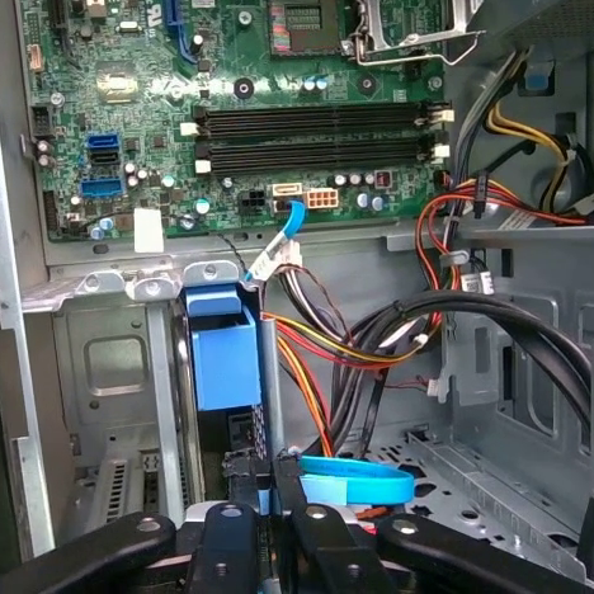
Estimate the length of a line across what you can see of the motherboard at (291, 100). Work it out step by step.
Physical size ~ 24.8 cm
Edge pixels: (30, 114), (442, 93)
Apparent size = sqrt((442 - 30)**2 + (114 - 93)**2) = 413 px
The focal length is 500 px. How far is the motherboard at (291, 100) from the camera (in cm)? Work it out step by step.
Distance = focal length * physical size / apparent size = 500 * 24.8 / 413 = 30.0 cm
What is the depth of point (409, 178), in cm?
31.7
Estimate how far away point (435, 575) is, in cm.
9.3
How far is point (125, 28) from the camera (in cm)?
28.0
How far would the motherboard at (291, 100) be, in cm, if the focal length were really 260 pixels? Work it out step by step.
Distance = focal length * physical size / apparent size = 260 * 24.8 / 413 = 15.6 cm
